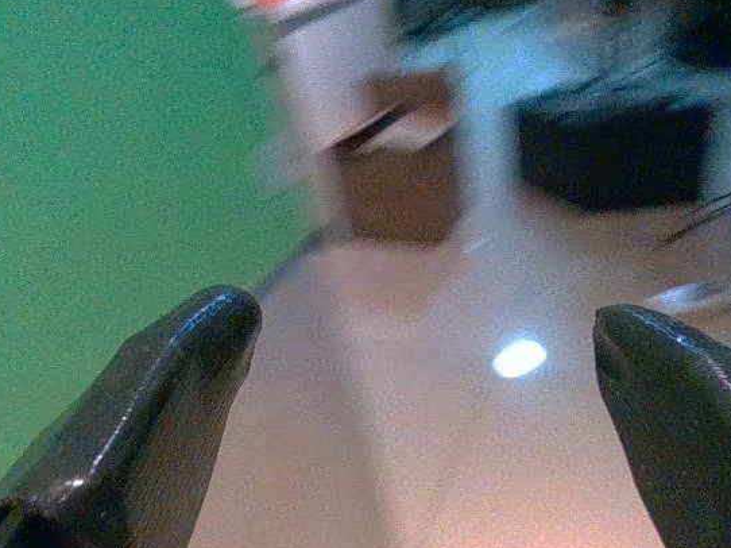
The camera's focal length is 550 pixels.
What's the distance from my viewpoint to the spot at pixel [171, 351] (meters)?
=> It's 0.074 meters away.
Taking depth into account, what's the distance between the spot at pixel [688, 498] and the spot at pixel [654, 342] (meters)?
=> 0.022 meters
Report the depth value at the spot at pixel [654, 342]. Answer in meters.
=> Depth: 0.083 meters.
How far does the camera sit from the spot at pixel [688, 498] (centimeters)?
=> Maybe 7.4 centimeters.
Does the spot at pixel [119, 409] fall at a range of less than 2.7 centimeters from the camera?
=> No
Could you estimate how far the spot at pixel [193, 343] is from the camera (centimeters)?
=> Somewhere near 7.8 centimeters.
